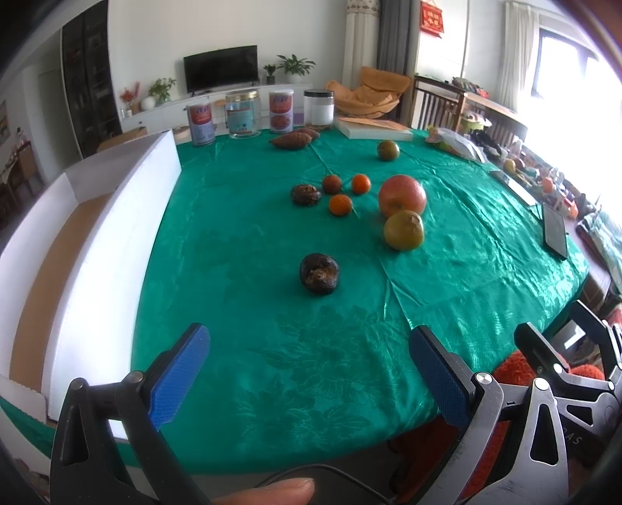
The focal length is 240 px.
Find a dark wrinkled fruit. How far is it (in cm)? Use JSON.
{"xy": [319, 273], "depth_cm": 23.3}
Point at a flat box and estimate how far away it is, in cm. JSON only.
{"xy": [373, 130], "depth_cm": 56.8}
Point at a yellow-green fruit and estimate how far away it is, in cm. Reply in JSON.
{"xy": [403, 229], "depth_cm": 26.3}
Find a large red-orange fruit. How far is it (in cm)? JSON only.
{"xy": [402, 194], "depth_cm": 28.8}
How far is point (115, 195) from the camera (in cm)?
19.9
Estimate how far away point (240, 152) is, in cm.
49.6
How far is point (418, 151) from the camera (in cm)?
54.8
